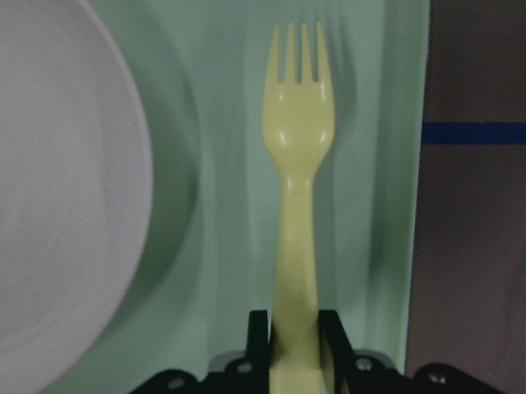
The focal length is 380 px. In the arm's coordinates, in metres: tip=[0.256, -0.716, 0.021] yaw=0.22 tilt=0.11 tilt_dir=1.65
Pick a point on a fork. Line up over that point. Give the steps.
Fork: at (298, 104)
Spot straight below the gripper: (293, 335)
Offset right in the picture ≈ 0.004 m
Offset up in the picture ≈ 0.097 m
Picture right, in the arm's axes = (cos(yaw), sin(yaw)) = (cos(0.22), sin(0.22)) = (0.976, 0.218)
Picture up, in the arm's axes = (-sin(yaw), cos(yaw)) = (-0.218, 0.976)
Move = offset right × picture right + offset up × picture up = 0.004 × (0.976, 0.218) + 0.097 × (-0.218, 0.976) = (-0.017, 0.096) m
Goal = tip + move = (0.256, -0.716) + (-0.017, 0.096) = (0.239, -0.620) m
Length of the move = √((-0.017)² + 0.096²) = 0.097 m
Lined up already (within 0.02 m)? 0.097 ≥ 0.02, so no
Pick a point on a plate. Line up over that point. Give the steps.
Plate: at (76, 158)
Spot straight below the gripper: (293, 335)
Offset right in the picture ≈ -0.095 m
Offset up in the picture ≈ 0.079 m
Picture right, in the arm's axes = (cos(yaw), sin(yaw)) = (cos(0.22), sin(0.22)) = (0.976, 0.218)
Picture up, in the arm's axes = (-sin(yaw), cos(yaw)) = (-0.218, 0.976)
Move = offset right × picture right + offset up × picture up = -0.095 × (0.976, 0.218) + 0.079 × (-0.218, 0.976) = (-0.110, 0.056) m
Goal = tip + move = (0.256, -0.716) + (-0.110, 0.056) = (0.146, -0.660) m
Length of the move = √((-0.110)² + 0.056²) = 0.123 m
Lined up already (within 0.02 m)? 0.123 ≥ 0.02, so no
